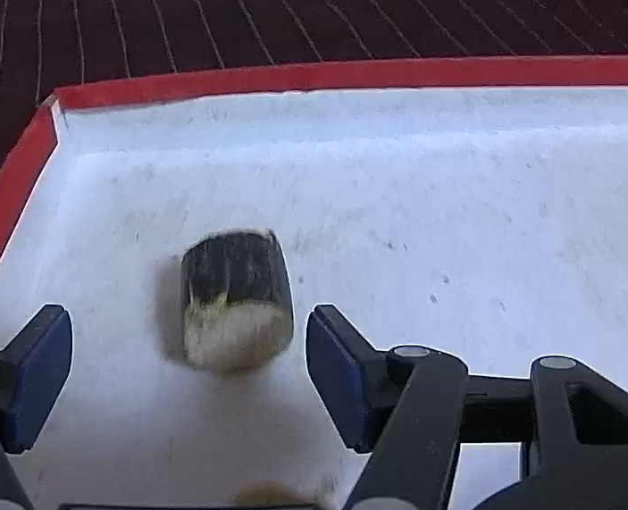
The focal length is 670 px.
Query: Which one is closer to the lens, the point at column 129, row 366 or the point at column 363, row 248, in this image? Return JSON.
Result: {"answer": "point at column 129, row 366"}
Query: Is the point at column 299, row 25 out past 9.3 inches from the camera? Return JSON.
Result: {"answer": true}
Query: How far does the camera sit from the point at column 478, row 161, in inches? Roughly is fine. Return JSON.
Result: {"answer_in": 10}
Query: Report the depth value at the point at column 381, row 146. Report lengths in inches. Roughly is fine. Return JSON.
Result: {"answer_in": 11}
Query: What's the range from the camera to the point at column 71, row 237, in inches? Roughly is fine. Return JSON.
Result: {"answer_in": 9}
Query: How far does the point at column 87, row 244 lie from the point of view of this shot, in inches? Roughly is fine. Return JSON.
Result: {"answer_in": 9}
